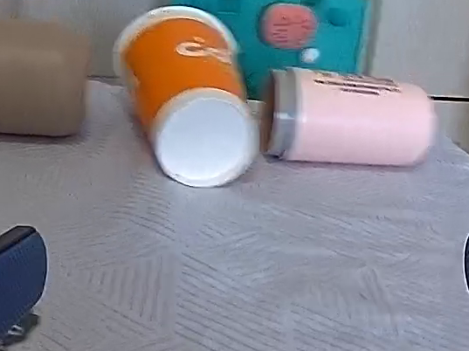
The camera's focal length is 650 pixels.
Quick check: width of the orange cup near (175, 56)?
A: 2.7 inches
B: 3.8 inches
A: 2.7 inches

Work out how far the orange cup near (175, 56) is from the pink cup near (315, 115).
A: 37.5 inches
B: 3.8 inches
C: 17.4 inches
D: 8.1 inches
B: 3.8 inches

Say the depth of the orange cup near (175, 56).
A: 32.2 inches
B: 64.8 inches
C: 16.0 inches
C: 16.0 inches

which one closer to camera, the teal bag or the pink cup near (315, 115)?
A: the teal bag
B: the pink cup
B: the pink cup

